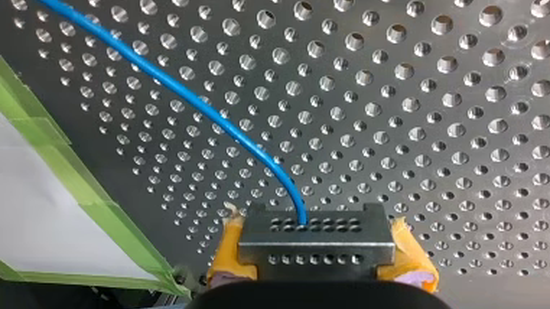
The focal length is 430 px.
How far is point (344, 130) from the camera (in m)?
0.25
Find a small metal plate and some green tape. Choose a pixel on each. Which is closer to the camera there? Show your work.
Small metal plate: pixel (329, 250), depth ~ 11.1 cm
Green tape: pixel (22, 109), depth ~ 31.0 cm
Comparison: 11.1 < 31.0
Answer: small metal plate
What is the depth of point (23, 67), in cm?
28.0
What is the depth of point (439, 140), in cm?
23.9
